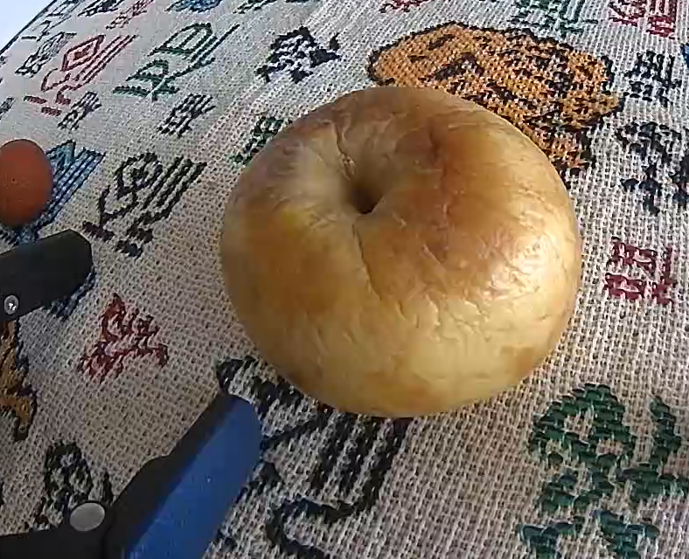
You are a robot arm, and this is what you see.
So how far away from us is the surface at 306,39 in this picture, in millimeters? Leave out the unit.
201

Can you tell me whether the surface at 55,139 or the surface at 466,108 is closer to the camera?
surface at 466,108

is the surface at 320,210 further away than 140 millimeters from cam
no

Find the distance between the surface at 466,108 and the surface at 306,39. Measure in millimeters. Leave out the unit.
132

